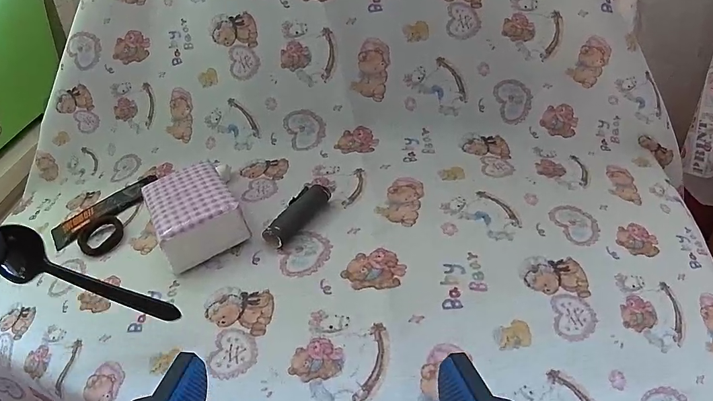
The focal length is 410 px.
Width across the pink checked tissue pack, please.
=> 49 mm.
Not the pixel distance, the real one: how far is the pink checked tissue pack located at column 198, row 220 from the black plastic spoon located at column 26, row 256?
=> 98 mm.
